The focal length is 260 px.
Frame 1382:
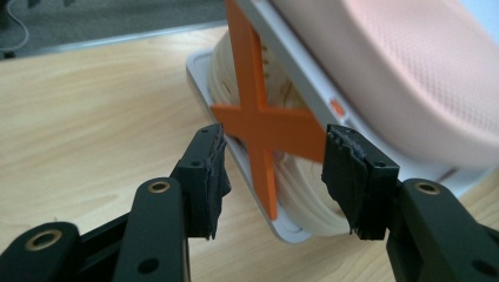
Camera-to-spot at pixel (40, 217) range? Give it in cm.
22.6 cm
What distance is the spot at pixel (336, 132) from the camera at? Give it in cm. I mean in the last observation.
9.6 cm
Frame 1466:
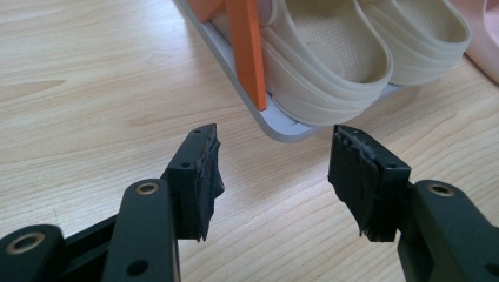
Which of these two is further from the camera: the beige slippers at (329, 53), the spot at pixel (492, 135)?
the spot at pixel (492, 135)
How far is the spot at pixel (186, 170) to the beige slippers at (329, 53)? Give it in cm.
18.0 cm
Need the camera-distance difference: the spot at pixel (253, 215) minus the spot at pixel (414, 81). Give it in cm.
-6.1 cm
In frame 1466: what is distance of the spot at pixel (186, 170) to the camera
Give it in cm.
7.4 cm
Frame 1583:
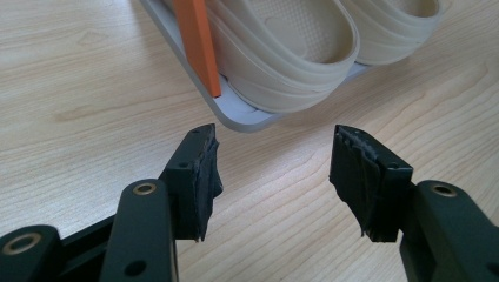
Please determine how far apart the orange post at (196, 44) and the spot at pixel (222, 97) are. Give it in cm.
4.0 cm
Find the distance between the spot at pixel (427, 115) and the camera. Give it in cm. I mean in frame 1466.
26.0 cm
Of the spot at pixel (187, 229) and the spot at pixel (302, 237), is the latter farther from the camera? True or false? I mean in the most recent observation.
true
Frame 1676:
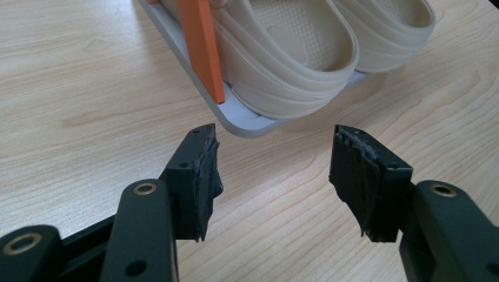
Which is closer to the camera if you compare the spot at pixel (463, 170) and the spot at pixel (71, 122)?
the spot at pixel (71, 122)
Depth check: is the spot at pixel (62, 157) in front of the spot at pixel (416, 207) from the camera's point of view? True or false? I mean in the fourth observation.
false
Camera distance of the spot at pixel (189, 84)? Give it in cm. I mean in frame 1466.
21.8 cm
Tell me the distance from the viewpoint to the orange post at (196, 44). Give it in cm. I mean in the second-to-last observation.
16.3 cm
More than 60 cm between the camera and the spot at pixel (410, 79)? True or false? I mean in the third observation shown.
false
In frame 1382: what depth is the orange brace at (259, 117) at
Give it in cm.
19.4 cm
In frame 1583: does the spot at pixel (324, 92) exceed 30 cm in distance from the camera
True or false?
false
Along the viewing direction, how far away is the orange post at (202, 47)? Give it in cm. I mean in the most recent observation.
16.5 cm
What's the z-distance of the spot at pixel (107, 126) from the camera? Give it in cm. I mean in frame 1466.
18.5 cm
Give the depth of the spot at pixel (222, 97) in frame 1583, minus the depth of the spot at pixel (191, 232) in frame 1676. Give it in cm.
10.6 cm
